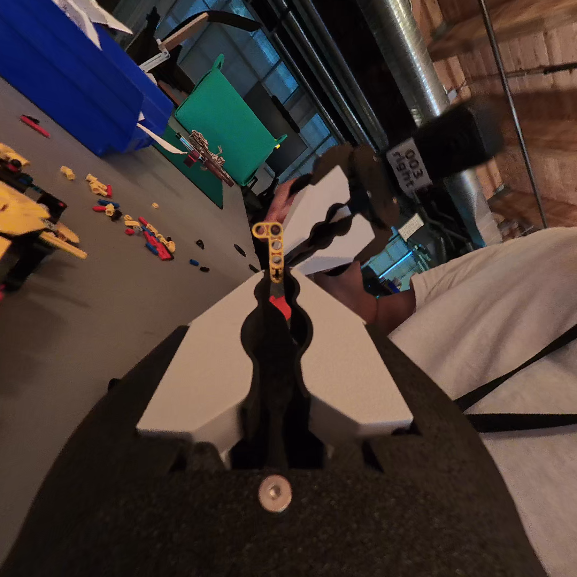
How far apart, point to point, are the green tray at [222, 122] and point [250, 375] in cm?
Looks like 138.2 cm.
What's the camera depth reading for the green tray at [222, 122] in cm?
Close to 121.7 cm.
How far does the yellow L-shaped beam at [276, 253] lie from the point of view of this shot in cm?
Approximately 14.4 cm.
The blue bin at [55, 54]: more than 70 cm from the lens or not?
Nope.
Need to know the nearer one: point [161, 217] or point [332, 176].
Point [332, 176] is the nearer one.
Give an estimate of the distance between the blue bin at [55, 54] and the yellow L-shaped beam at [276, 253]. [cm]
I'd say 38.2 cm.
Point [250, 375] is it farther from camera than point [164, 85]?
Nope.
